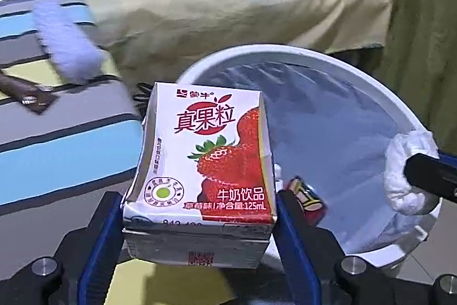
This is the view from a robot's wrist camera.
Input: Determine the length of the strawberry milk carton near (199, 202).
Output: 2.8 inches.
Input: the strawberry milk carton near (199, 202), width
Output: 1.9 inches.
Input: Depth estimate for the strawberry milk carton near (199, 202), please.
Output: 4.3 inches.
